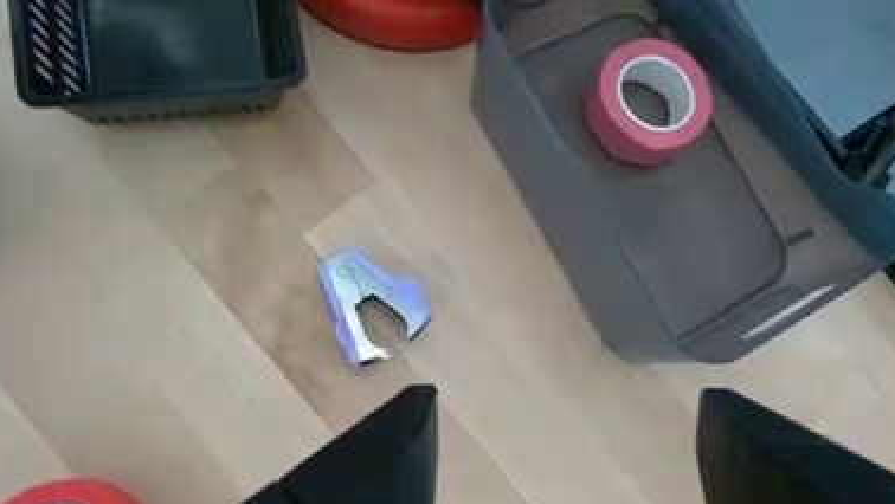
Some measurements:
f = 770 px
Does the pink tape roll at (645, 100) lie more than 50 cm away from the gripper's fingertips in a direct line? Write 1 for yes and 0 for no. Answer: 0
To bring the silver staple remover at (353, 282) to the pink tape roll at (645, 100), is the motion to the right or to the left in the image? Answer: right
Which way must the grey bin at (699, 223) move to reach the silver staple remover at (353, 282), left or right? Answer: left
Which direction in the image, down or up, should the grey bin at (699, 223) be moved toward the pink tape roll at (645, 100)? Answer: up
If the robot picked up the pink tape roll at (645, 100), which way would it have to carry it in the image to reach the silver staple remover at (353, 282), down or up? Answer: down
